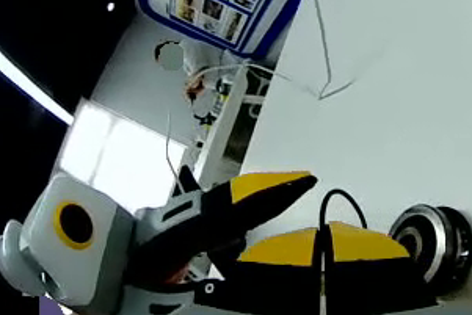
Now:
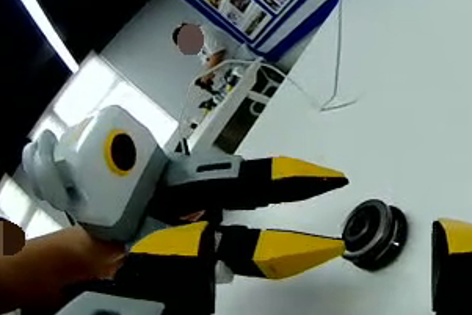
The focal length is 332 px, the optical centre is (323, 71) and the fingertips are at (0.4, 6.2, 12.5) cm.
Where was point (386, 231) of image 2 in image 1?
[449, 243]
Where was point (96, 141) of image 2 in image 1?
[46, 221]
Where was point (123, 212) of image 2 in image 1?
[95, 287]
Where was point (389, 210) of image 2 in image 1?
[443, 215]
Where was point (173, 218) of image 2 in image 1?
[156, 282]
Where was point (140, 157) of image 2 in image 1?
[98, 224]
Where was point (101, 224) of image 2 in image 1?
[78, 305]
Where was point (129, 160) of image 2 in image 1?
[86, 231]
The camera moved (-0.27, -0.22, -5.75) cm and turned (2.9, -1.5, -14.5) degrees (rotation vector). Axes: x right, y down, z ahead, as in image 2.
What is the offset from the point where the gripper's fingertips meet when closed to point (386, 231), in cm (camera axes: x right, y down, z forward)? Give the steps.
Same point in image 1: (449, 243)
Lens distortion: too large to triangulate
Depth by eye: about 16.4 cm
Right of the camera: about 3.5 cm
Down from the camera: about 8.7 cm
From the fingertips = (right, down, depth) - fingertips = (3.5, 8.7, 16.4) - (0.4, 6.2, 12.5) = (3.1, 2.5, 3.9) cm
Between the fingers? no
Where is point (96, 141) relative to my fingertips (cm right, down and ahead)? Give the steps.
Same point in image 1: (46, 221)
Lens distortion: too large to triangulate
Depth by eye: about 15.4 cm
Right of the camera: about -12.9 cm
Down from the camera: about 4.0 cm
From the fingertips = (right, down, depth) - fingertips = (-12.9, 4.0, 15.4) - (0.4, 6.2, 12.5) = (-13.3, -2.2, 2.9) cm
Between the fingers? no
